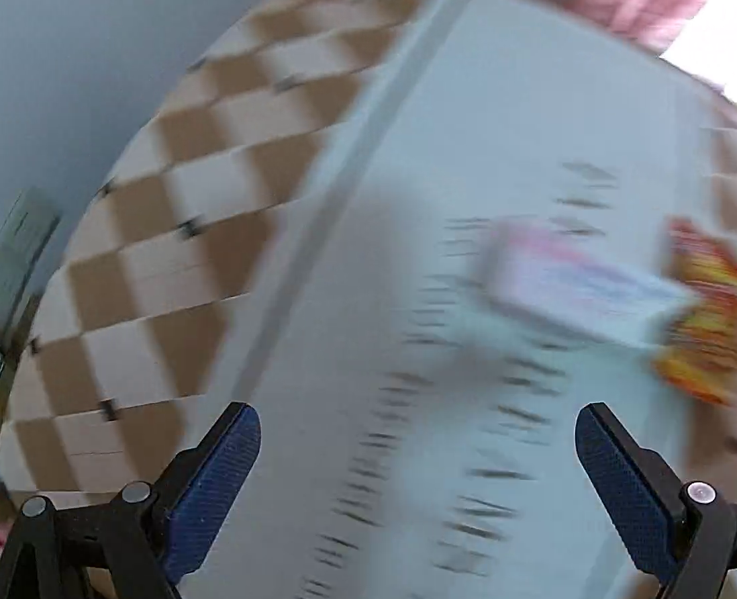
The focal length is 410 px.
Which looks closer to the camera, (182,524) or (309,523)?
(182,524)

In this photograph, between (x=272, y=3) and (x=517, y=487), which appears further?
(x=272, y=3)

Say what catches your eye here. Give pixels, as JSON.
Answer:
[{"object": "pale wall", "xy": [10, 69]}]

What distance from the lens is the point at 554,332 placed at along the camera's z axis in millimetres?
219

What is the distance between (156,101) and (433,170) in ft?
1.956

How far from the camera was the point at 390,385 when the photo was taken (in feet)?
0.705

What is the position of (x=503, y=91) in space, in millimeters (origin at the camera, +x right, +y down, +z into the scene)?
(97, -156, 268)

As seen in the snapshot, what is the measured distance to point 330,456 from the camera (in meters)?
0.206

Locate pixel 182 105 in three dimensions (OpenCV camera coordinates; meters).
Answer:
(-0.148, -0.146, 0.270)

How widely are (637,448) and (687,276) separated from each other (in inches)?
8.21

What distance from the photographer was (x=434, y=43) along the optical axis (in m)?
0.283

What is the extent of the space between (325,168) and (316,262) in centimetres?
6.4

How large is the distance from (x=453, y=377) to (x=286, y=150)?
177 mm

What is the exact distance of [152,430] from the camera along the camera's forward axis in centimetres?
20.9

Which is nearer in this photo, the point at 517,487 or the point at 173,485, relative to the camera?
the point at 173,485

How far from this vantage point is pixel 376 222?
24.0 cm

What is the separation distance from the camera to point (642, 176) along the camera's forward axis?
0.247m

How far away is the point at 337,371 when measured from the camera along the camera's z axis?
21.8cm
